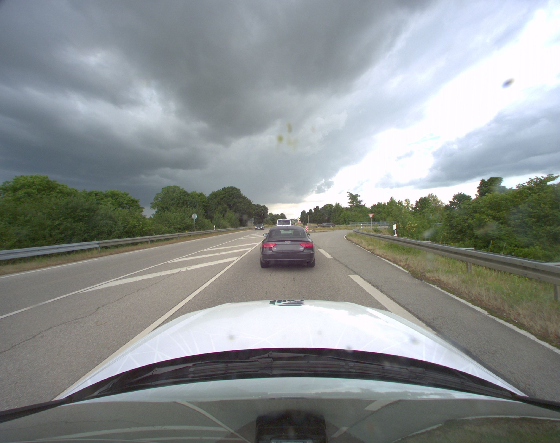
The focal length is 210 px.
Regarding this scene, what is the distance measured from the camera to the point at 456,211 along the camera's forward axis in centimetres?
1792

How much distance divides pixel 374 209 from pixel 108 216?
78.5 meters

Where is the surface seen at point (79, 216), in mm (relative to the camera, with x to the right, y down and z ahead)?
(-11432, -183, 11702)

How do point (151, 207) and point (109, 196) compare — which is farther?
point (151, 207)

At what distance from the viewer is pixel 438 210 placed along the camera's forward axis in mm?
63389

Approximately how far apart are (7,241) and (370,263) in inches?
583

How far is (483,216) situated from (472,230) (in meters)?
2.17

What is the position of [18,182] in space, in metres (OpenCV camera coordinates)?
(-34.00, -4.71, 26.87)

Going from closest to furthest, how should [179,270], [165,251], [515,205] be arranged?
[179,270], [165,251], [515,205]

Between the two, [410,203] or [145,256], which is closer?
[145,256]

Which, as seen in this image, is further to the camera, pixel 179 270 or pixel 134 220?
pixel 134 220

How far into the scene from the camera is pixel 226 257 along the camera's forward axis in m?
9.32

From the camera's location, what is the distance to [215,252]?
11.0 metres

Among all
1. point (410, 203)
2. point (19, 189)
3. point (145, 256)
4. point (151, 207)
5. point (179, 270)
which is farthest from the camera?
point (410, 203)

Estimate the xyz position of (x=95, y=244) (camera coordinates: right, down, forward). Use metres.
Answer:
(-9.58, 1.23, 10.65)

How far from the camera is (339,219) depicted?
6247 centimetres

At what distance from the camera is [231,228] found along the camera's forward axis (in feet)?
121

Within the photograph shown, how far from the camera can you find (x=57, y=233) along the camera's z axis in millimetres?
10316

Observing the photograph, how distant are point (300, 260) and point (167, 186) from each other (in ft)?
224

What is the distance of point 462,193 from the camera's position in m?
54.9

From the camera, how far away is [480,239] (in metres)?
15.1

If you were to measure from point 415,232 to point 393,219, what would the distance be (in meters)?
2.54

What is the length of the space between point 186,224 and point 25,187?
23681 mm
